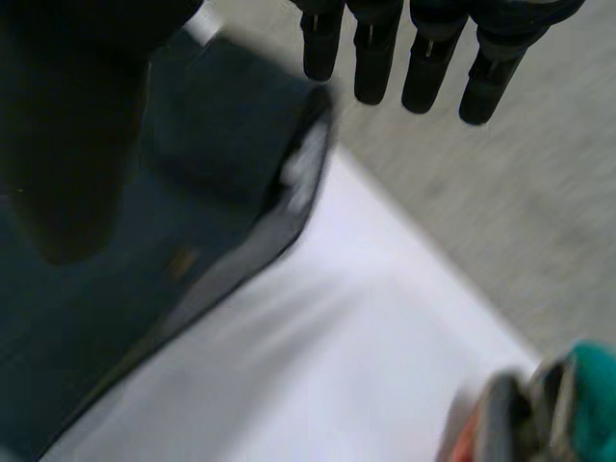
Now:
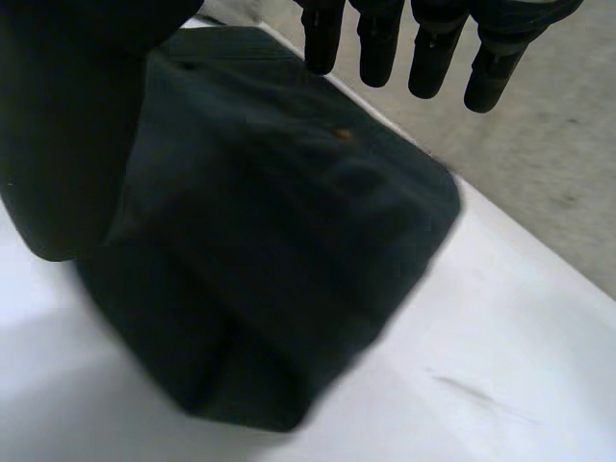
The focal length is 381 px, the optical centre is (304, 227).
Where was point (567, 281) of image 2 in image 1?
[412, 270]
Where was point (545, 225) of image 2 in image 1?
[414, 215]
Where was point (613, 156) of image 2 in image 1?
[472, 153]
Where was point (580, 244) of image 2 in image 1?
[442, 235]
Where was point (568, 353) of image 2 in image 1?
[347, 342]
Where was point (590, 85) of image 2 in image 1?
[457, 81]
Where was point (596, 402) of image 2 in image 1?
[346, 388]
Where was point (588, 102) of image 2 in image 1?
[455, 98]
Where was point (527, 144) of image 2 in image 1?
[403, 135]
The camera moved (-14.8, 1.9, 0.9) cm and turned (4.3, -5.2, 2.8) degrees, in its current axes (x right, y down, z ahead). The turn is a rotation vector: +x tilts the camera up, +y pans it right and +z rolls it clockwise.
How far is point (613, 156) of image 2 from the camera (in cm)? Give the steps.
Same point in image 1: (472, 153)
Lens distortion: small
Without the rotation = (472, 153) rotated by (-4.3, 5.2, -2.8) degrees = (509, 170)
Parallax in x = 509 - 613 = -104 px
Pixels from centre = 509 - 304 = 205 px
Depth = (focal length × move right - pixels from centre × move ahead) / parallax = (381 × (-14.8) - 205 × 0.9) / (-104) = (-5638.8 - 184.5) / (-104) = -5823.3 / (-104) = 56.0 cm
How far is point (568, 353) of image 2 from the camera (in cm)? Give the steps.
Same point in image 1: (347, 342)
Lens distortion: small
Without the rotation = (347, 342) rotated by (-4.3, 5.2, -2.8) degrees = (391, 373)
Parallax in x = 391 - 568 = -177 px
Pixels from centre = 391 - 304 = 87 px
Depth = (focal length × move right - pixels from centre × move ahead) / parallax = (381 × (-14.8) - 87 × 0.9) / (-177) = (-5638.8 - 78.3) / (-177) = -5717.1 / (-177) = 32.3 cm
